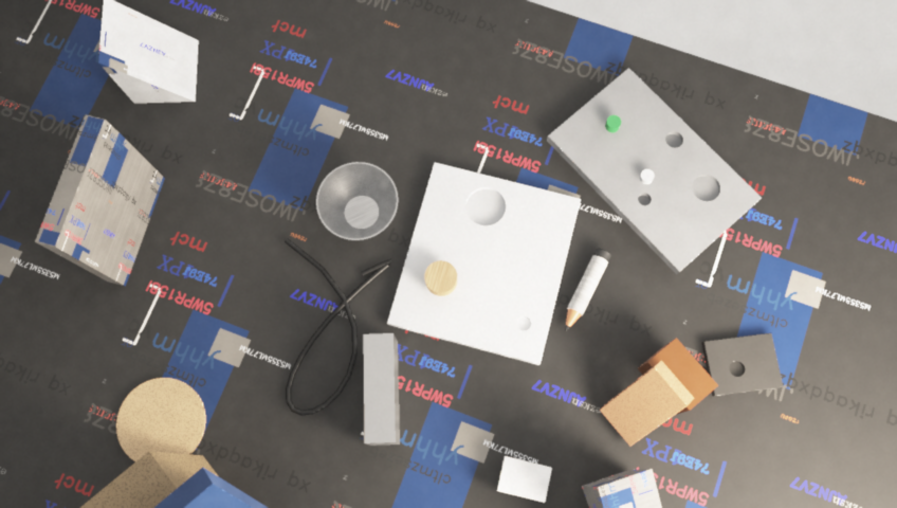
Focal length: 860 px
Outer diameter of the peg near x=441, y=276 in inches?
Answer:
1.3 inches.
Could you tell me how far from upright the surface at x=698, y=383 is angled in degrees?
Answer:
90 deg.
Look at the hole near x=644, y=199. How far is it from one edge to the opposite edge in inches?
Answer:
0.6 inches.
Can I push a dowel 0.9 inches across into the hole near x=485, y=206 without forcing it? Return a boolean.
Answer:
True
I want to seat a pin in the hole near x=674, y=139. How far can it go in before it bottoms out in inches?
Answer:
0.3 inches.
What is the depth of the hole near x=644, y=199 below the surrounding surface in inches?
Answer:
0.3 inches.
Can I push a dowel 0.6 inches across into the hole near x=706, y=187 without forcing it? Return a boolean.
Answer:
True
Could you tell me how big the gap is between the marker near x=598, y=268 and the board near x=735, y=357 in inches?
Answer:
4.8 inches.
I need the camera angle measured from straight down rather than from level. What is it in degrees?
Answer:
15 deg.
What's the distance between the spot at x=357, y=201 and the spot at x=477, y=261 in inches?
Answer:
5.8 inches.
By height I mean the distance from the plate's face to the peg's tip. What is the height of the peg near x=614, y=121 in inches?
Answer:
0.5 inches.
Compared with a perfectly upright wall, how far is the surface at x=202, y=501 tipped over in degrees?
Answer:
23 deg.
